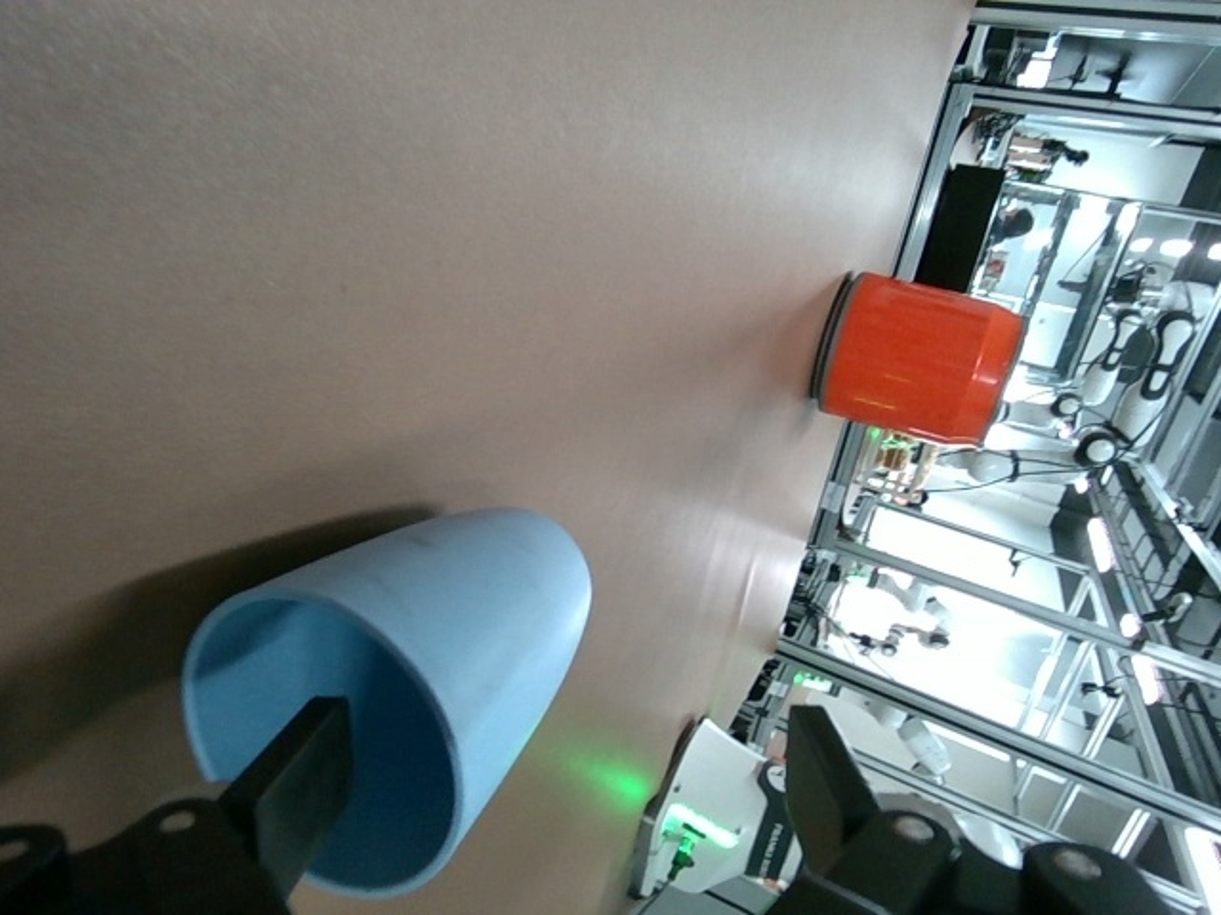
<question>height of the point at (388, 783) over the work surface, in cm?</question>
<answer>4.2 cm</answer>
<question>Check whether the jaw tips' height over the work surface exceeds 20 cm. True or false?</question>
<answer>False</answer>
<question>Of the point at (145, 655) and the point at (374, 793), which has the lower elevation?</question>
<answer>The point at (145, 655)</answer>
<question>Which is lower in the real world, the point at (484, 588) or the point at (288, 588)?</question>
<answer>The point at (288, 588)</answer>
